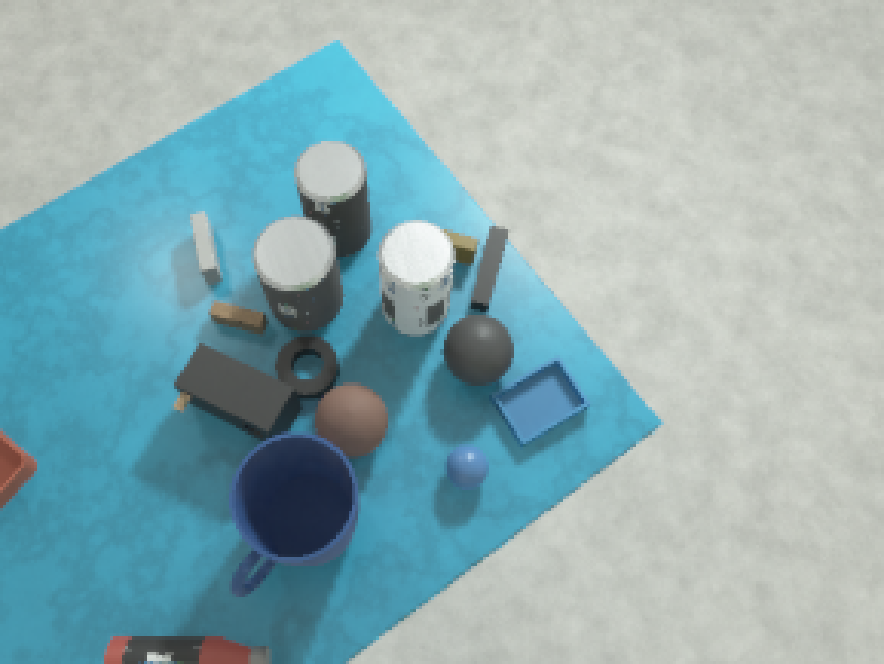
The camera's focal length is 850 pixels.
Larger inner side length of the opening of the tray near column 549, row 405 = 6.9 cm
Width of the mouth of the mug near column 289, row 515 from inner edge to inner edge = 9.3 cm
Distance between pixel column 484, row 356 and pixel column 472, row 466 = 9.8 cm
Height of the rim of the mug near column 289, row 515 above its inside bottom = 11.6 cm
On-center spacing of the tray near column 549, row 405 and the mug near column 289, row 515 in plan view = 23.8 cm
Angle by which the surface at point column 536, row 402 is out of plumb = 89 deg
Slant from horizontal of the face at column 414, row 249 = 0 deg
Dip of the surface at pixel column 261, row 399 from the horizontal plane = 1 deg
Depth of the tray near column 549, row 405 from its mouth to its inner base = 1.3 cm
